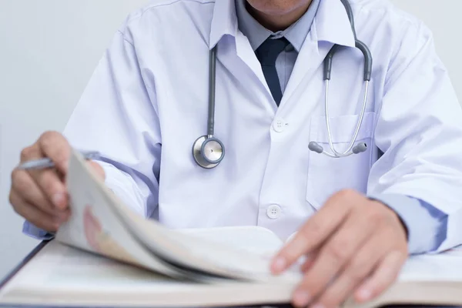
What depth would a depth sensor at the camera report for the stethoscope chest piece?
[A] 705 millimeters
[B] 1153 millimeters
[B] 1153 millimeters
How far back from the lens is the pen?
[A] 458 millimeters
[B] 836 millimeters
[B] 836 millimeters
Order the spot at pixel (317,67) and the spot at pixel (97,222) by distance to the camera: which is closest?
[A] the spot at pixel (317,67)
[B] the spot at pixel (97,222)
[B] the spot at pixel (97,222)
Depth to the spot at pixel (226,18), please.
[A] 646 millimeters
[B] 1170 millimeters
[B] 1170 millimeters
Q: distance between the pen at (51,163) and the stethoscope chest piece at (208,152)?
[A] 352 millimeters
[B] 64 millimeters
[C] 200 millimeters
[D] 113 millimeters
[A] 352 millimeters
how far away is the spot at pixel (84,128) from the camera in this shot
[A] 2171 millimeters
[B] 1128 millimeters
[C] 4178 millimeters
[B] 1128 millimeters
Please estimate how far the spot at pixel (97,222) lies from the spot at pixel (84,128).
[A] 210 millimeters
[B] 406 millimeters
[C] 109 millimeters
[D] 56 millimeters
[B] 406 millimeters
